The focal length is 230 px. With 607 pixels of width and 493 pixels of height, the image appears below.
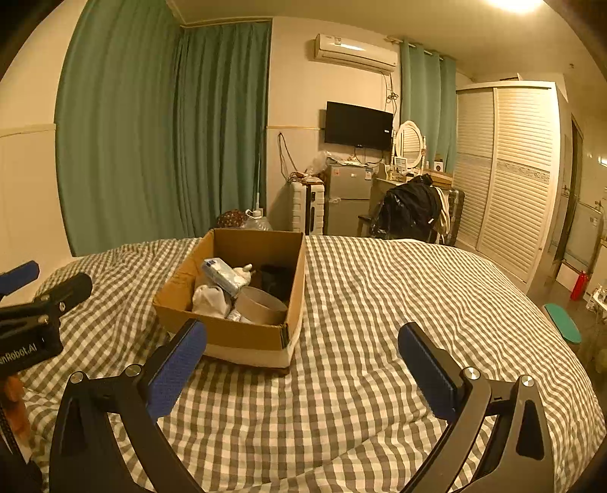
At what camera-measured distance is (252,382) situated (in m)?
0.278

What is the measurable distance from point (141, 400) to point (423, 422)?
296 mm

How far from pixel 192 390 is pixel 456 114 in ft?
11.325

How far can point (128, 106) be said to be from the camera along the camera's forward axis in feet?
3.039

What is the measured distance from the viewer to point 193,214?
2231mm

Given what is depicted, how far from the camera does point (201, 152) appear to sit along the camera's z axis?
79.17 inches

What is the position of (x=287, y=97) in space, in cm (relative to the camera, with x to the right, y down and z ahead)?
(-14.9, -155.2, 193.1)

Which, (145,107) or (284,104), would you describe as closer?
(145,107)

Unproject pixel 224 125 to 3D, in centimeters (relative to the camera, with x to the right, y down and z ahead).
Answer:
(-78.0, -128.8, 197.8)

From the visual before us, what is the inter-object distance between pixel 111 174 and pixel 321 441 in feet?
4.790

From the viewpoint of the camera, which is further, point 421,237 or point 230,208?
point 230,208

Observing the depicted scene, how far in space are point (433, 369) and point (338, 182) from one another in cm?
202.2

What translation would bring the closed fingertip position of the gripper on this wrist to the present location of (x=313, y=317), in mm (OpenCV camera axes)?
(18, 70, 261)

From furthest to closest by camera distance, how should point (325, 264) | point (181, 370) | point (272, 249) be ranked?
point (325, 264) > point (272, 249) > point (181, 370)

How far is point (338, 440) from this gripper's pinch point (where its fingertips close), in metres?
0.185

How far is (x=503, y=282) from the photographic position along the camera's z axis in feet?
1.635

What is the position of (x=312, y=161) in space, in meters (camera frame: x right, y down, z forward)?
(0.092, -0.933, 2.208)

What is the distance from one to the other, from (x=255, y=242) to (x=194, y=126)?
215.8 cm

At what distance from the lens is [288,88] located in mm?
1891

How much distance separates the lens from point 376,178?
2188 mm

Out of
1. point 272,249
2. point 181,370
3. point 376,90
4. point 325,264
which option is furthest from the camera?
point 376,90

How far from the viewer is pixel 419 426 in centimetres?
19.9

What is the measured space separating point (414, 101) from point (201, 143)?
93.87 inches

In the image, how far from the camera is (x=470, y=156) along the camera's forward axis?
2.077m

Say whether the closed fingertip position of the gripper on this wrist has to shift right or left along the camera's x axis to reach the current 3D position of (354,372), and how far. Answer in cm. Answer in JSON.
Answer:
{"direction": "right", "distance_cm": 7.1}

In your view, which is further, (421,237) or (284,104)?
(284,104)

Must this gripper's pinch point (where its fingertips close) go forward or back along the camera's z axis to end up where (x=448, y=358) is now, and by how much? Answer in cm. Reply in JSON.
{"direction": "back", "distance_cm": 5.8}
